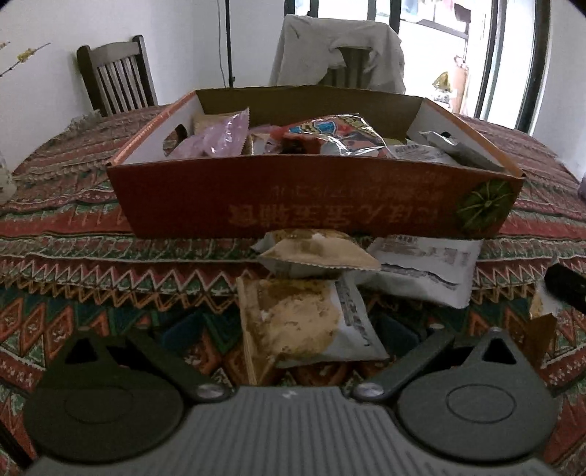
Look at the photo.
dist point x=199, y=66 to point x=241, y=107 (centimeters) ... 159.4
viewer distance to the patterned tablecloth at x=92, y=286 (centimeters) ... 16.7
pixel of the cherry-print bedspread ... No cherry-print bedspread in view.
depth gap point x=481, y=266 vs point x=254, y=378 (centimeters) ... 6.4
range to the cookie packet at x=304, y=322 (centimeters) ... 12.6
